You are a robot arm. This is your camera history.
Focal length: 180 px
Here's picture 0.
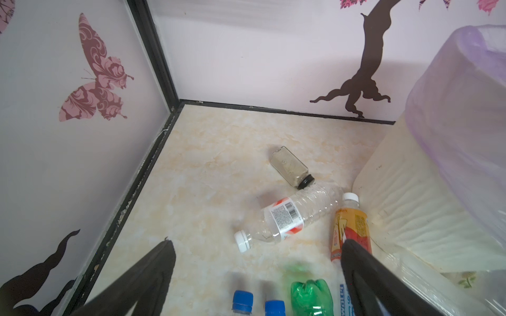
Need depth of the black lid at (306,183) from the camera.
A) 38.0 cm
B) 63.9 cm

A)

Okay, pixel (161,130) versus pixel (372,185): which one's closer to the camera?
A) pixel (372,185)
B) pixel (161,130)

A)

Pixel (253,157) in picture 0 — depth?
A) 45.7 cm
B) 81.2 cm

A)

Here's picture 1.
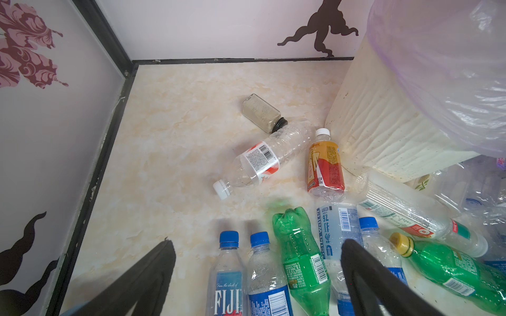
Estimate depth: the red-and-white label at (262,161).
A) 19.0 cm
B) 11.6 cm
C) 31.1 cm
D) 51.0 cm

C)

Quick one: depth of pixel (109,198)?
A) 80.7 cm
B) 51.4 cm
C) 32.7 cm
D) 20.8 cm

C)

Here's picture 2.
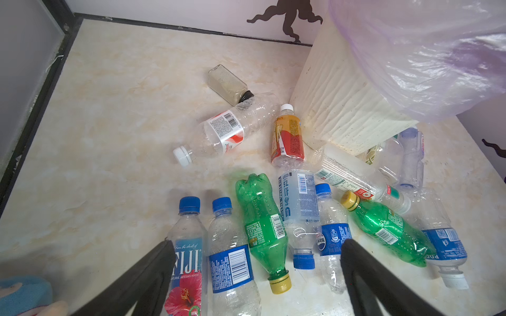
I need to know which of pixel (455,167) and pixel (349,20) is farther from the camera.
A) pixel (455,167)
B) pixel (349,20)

A)

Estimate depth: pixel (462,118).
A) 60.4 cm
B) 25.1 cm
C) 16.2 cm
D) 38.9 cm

A)

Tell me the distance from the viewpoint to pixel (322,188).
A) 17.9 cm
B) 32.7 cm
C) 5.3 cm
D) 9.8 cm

B)

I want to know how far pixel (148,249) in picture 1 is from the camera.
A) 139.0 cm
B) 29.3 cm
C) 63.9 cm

B)

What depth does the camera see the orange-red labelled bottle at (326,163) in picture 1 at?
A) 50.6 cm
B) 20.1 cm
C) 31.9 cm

C)

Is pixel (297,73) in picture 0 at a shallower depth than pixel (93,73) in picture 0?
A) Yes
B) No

B)

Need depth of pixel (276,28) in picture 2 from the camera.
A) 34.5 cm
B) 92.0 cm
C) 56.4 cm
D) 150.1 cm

C)

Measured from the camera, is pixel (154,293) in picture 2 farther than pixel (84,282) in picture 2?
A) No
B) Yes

A)

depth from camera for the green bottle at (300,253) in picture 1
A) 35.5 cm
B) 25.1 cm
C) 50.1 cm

B)

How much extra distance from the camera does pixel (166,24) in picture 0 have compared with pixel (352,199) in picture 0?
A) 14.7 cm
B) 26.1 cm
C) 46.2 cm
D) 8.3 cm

D)

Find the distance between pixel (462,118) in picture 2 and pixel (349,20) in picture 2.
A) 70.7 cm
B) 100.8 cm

A)

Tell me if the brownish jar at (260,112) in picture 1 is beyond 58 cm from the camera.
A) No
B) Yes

A)

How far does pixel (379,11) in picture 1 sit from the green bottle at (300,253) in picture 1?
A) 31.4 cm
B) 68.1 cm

A)

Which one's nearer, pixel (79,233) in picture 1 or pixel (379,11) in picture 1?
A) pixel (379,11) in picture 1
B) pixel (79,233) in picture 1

A)

